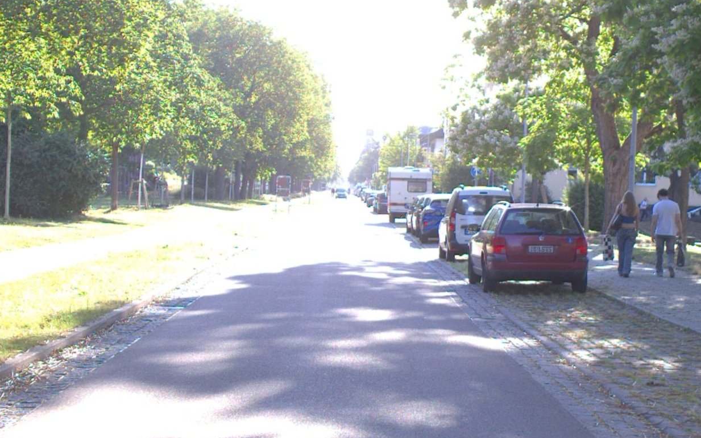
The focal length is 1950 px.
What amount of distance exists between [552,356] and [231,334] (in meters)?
3.51

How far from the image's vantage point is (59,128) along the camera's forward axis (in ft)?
198

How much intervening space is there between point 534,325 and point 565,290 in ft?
26.5

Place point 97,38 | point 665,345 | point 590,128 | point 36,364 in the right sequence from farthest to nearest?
point 590,128 → point 97,38 → point 665,345 → point 36,364

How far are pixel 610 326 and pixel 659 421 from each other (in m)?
10.6

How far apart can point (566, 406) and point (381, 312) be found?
11.4 metres

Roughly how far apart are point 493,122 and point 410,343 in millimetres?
59738

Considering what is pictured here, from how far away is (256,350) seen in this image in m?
18.7

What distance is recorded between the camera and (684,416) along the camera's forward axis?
1448cm

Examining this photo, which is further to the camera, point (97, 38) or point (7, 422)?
point (97, 38)

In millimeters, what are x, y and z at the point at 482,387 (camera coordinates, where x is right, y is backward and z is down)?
(1084, -16035, 1380)

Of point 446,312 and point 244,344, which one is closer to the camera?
point 244,344

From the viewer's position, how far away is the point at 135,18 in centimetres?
3969

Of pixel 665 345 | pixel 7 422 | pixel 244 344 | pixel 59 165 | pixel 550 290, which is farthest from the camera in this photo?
pixel 59 165

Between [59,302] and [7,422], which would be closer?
[7,422]

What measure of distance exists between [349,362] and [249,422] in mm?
5026

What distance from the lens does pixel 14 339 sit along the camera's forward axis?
59.2ft

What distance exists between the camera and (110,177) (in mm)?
58757

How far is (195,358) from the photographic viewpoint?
17.7 metres

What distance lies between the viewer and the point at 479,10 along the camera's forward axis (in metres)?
61.8

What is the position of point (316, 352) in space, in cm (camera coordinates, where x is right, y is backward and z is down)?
(-32, -1854, 127)

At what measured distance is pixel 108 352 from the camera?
18.3 metres

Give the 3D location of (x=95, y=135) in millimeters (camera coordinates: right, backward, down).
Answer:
(-8142, -62322, -2664)
